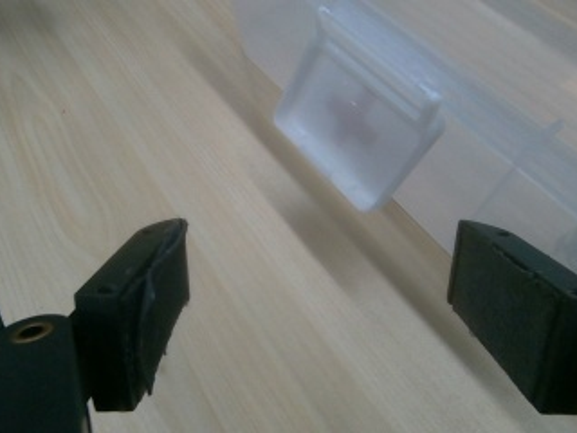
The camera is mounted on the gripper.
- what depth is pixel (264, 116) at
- 25.4 cm.
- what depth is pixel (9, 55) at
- 29.8 cm.
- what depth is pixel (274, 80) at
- 26.5 cm.
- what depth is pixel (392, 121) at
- 15.0 cm.
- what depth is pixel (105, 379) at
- 6.8 cm.
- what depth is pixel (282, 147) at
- 24.3 cm.
